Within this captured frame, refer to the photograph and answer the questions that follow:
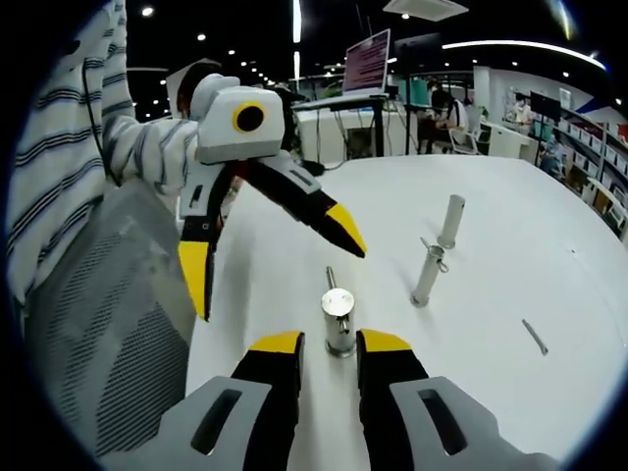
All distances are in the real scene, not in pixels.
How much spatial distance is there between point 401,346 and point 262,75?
6.068 m

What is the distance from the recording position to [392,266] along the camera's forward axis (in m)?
0.218

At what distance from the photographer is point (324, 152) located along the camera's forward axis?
1725 mm

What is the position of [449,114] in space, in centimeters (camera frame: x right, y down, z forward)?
(132.3, -132.3, 159.3)

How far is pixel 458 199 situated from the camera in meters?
0.192

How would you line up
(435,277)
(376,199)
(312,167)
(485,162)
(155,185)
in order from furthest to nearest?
(485,162) > (312,167) > (376,199) > (155,185) > (435,277)

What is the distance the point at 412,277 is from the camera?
202 mm

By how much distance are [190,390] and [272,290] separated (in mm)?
136

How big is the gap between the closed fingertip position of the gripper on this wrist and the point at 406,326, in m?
0.077

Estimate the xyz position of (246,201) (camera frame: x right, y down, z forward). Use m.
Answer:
(-0.153, -0.077, 0.391)

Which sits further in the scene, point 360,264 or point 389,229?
point 389,229

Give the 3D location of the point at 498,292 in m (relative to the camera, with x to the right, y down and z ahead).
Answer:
(0.190, 0.057, 0.162)

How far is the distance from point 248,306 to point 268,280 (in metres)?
0.039

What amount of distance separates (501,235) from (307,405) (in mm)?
329

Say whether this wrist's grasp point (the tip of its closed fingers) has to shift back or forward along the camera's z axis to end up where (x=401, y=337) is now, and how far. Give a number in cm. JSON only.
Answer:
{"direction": "forward", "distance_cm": 2.8}

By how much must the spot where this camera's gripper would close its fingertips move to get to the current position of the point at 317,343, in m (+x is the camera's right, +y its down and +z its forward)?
(-0.009, 0.024, 0.033)

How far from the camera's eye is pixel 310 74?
13.028 feet

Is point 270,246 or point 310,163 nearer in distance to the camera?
point 270,246

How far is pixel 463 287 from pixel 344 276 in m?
0.130

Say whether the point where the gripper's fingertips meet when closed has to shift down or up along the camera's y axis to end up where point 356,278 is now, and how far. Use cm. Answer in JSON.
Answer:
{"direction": "up", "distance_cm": 2.3}

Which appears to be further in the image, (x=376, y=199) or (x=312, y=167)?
(x=312, y=167)

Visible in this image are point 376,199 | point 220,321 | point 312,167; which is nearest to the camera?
point 220,321

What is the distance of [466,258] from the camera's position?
20.9 centimetres

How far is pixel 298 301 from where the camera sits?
7.70 inches

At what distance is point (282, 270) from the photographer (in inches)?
9.12

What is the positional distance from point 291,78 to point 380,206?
5.581 metres

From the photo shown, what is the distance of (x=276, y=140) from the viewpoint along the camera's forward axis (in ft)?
0.549
